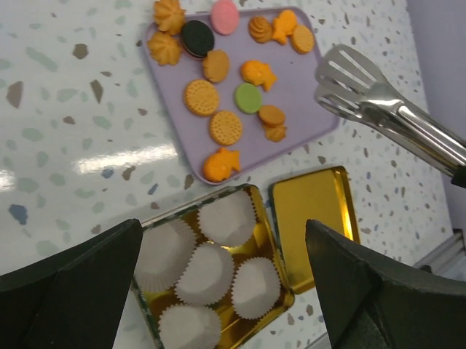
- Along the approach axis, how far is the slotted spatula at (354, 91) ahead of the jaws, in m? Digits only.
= 0.173
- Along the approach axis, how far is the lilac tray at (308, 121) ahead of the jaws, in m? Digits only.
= 0.306
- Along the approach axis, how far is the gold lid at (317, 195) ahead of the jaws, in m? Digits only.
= 0.212
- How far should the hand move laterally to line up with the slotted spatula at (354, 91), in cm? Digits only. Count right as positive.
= 12.8
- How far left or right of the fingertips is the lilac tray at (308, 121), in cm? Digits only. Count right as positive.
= 12.9
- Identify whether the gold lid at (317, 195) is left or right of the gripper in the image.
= right
